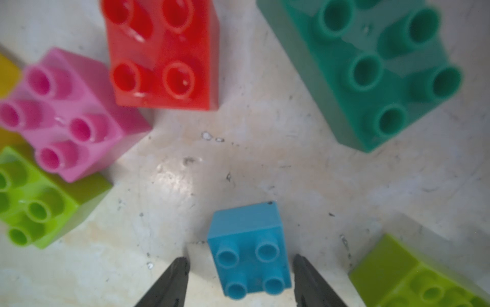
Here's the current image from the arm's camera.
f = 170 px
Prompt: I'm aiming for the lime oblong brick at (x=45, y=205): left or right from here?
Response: Left.

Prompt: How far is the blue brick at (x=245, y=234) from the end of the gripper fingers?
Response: 34 millimeters.

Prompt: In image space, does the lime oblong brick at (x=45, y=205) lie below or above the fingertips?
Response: Above.

